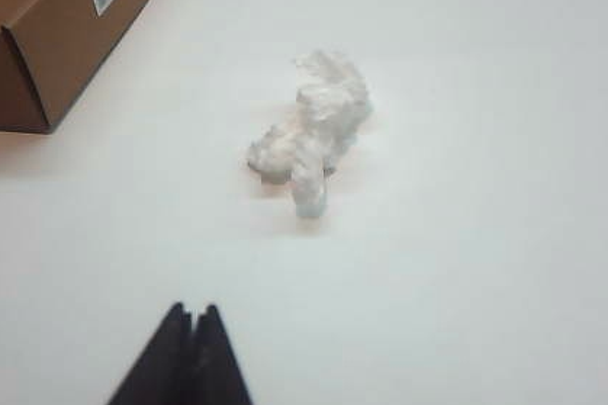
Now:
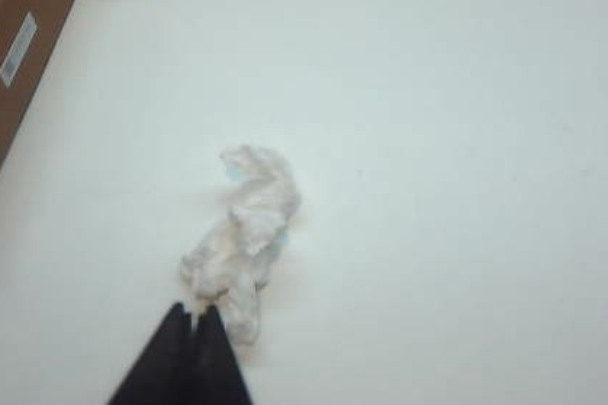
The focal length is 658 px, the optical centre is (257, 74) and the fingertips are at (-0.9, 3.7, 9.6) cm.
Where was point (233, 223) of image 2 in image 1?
[301, 103]
